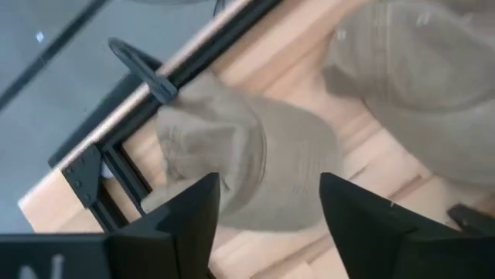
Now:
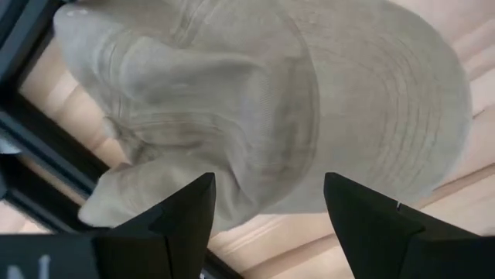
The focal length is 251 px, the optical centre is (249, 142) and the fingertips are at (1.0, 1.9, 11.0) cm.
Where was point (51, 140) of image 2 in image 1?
[131, 171]
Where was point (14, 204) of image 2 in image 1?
[94, 211]
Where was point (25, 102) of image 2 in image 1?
[124, 151]
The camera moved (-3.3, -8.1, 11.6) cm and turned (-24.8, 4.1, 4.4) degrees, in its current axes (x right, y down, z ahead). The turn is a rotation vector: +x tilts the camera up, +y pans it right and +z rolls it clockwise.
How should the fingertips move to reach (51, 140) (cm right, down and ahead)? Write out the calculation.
Match in image 1: (131, 171)
Lens distortion: small
With the camera's turn undone = (131, 171) rotated by (24.8, -4.1, -4.4) degrees = (101, 69)
Disparity in y = 69 - 140 = -71 px
Pixels from centre = 69 - 142 = -73 px
Depth = (focal length × move down - pixels from centre × move ahead) / disparity = (251 × (-8.1) - (-73) × 11.6) / (-71) = (-2033.1 - (-846.8)) / (-71) = -1186.3 / (-71) = 16.7 cm
Right of the camera ≈ -13.4 cm
Down from the camera ≈ -0.1 cm
Offset = (right, down, depth) - fingertips = (-13.4, -0.1, 16.7) - (1.0, 1.9, 11.0) = (-14.4, -2.0, 5.7) cm
Between the fingers? no
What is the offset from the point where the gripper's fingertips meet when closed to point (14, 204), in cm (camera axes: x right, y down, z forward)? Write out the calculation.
Match in image 1: (94, 211)
Lens distortion: small
With the camera's turn undone = (94, 211) rotated by (24.8, -4.1, -4.4) degrees = (75, 114)
Disparity in y = 114 - 204 = -90 px
Pixels from centre = 114 - 142 = -28 px
Depth = (focal length × move down - pixels from centre × move ahead) / disparity = (251 × (-8.1) - (-28) × 11.6) / (-90) = (-2033.1 - (-324.8)) / (-90) = -1708.3 / (-90) = 19.0 cm
Right of the camera ≈ -18.0 cm
Down from the camera ≈ 4.7 cm
Offset = (right, down, depth) - fingertips = (-18.0, 4.7, 19.0) - (1.0, 1.9, 11.0) = (-19.0, 2.8, 8.0) cm
Between the fingers? no
